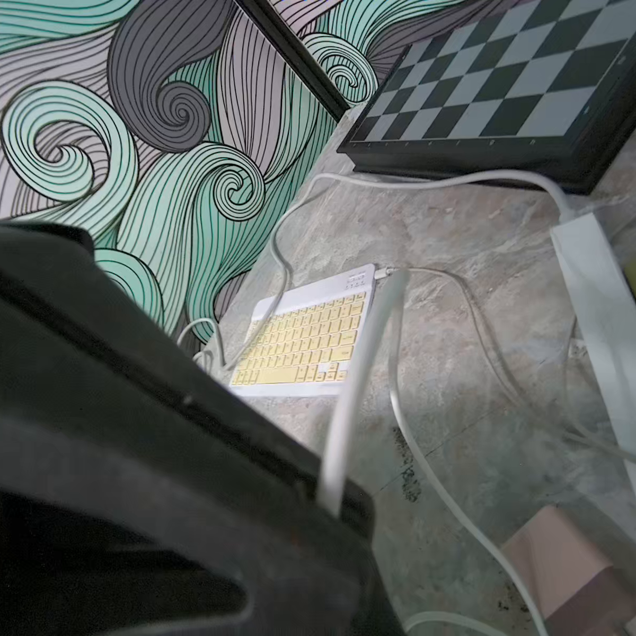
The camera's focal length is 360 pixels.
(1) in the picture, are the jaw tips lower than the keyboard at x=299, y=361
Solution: yes
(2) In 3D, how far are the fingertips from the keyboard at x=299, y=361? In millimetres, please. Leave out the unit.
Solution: 338
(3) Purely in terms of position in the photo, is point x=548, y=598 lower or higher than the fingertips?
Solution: lower
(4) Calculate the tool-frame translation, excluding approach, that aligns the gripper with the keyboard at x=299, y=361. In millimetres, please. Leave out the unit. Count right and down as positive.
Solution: [-24, 152]
